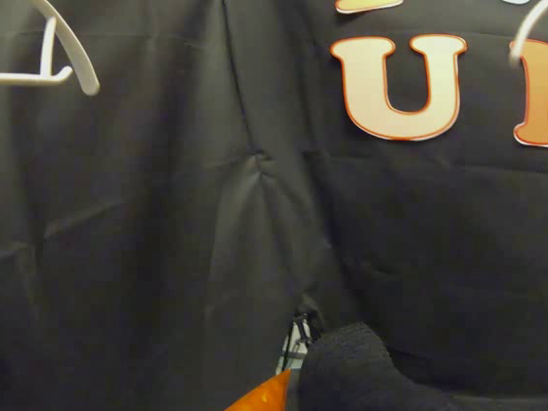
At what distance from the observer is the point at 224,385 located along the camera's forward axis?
0.768 meters

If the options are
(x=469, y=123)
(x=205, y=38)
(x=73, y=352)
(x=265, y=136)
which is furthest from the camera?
(x=265, y=136)

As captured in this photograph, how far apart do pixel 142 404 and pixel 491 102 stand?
116.6 centimetres

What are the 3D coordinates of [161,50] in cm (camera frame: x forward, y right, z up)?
(65.1, -28.8, 43.9)

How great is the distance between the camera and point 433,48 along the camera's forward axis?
63.6 cm

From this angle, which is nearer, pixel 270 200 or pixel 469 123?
pixel 469 123

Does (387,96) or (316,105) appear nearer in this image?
(387,96)

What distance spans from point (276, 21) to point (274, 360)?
1.297 m

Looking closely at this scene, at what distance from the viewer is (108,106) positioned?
1.763 feet

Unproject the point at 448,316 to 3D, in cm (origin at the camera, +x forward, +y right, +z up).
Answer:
(83.3, 56.1, -40.5)

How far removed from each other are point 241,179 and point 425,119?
1.808ft

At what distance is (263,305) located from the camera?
948 mm

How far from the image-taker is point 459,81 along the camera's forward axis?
2.066 ft

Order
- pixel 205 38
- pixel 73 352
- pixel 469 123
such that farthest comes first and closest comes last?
pixel 205 38
pixel 469 123
pixel 73 352

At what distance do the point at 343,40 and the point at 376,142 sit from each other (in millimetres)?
358

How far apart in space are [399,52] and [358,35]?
0.130m

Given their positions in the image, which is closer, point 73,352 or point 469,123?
point 73,352

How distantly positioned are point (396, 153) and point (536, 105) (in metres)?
0.426

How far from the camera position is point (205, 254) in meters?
0.778

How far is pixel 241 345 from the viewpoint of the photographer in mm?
857

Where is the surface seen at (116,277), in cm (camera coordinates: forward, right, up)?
(54.6, -31.5, -15.3)

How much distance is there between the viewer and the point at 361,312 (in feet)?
3.375

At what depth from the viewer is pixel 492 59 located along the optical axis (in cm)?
55.8
